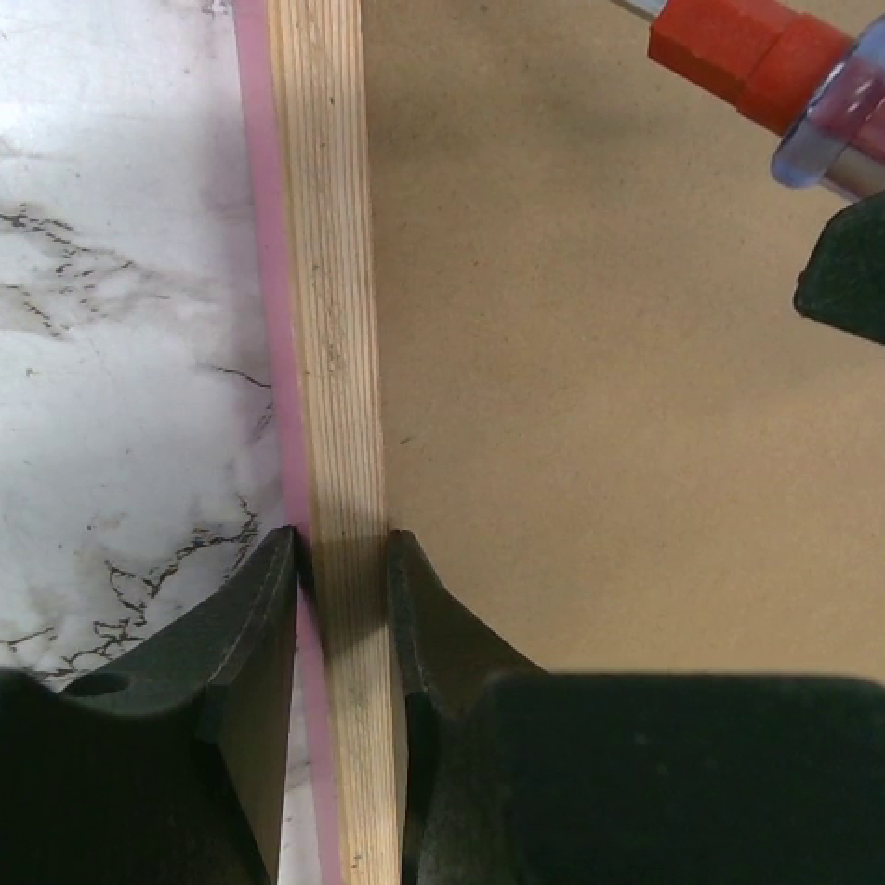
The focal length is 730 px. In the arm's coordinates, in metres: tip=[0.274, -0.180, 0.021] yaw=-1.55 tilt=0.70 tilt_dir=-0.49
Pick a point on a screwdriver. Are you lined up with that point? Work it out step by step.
Screwdriver: pixel (867, 110)
Where the gripper would land if it went straight down: (343, 547)
Gap right in the image ≈ 0.038 m
Gap up in the image ≈ 0.074 m
Image right, in the arm's axes = (cos(yaw), sin(yaw)) = (cos(-1.55), sin(-1.55)) = (0.021, -1.000)
Image up, in the arm's axes = (-sin(yaw), cos(yaw)) = (1.000, 0.021)
Move = gap right × image right + gap up × image up = 0.038 × (0.021, -1.000) + 0.074 × (1.000, 0.021) = (0.075, -0.036) m
New position = tip + move = (0.274, -0.180) + (0.075, -0.036) = (0.349, -0.216) m
Distance to move = √(0.075² + (-0.036)²) = 0.083 m
Lined up (within 0.02 m)? 0.083 ≥ 0.02, so no
